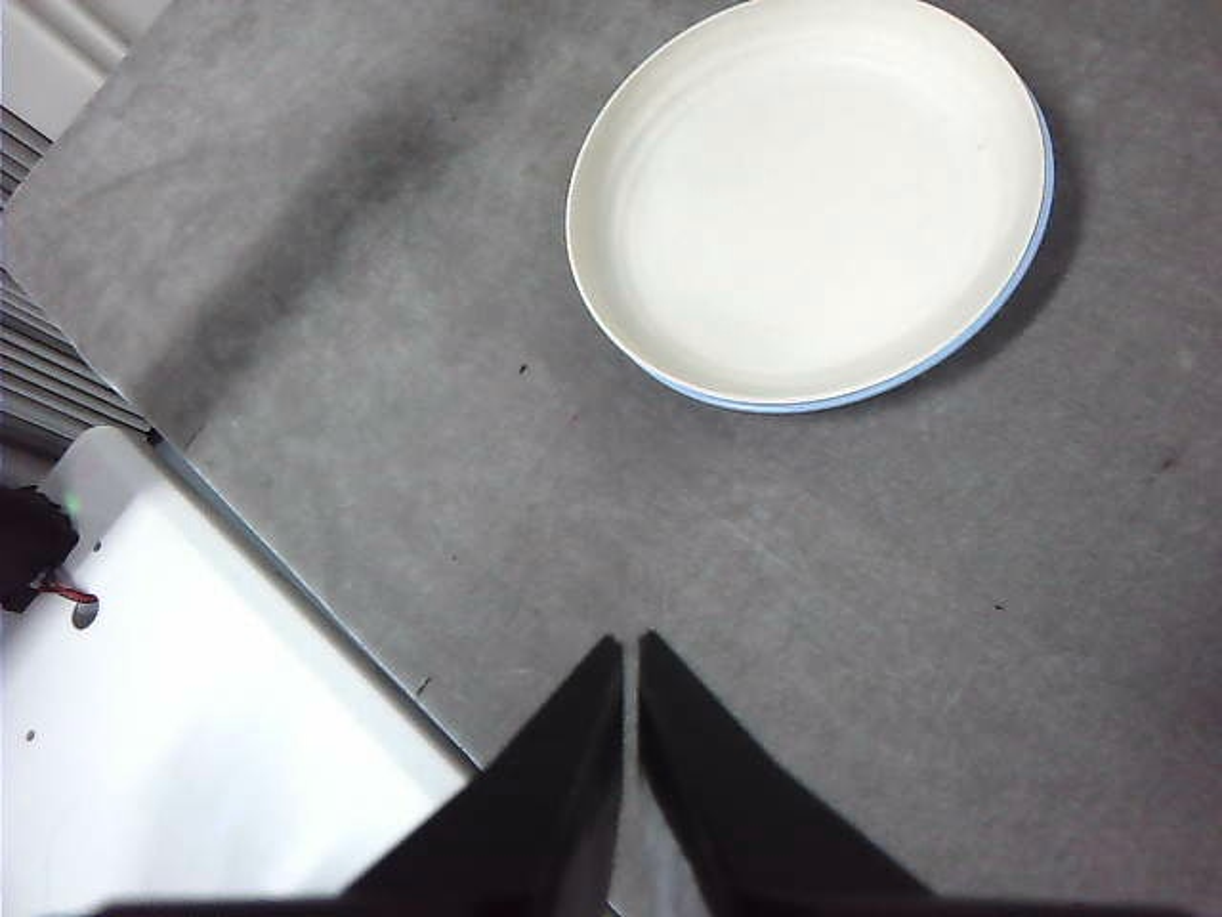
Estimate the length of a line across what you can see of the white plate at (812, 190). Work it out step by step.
Physical size ≈ 21.0 cm
Edge pixels: (568, 206), (1049, 206)
Size in pixels = 1049 - 568 = 481 px
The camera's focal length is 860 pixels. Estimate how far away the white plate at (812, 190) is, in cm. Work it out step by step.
Depth = focal length · physical size / size in pixels = 860 · 21.0 / 481 = 37.5 cm
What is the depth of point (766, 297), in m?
0.39
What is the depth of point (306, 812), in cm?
38.3
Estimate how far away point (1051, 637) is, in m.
0.31
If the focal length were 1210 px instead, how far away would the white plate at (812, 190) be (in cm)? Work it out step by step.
Depth = focal length · physical size / size in pixels = 1210 · 21.0 / 481 = 52.8 cm
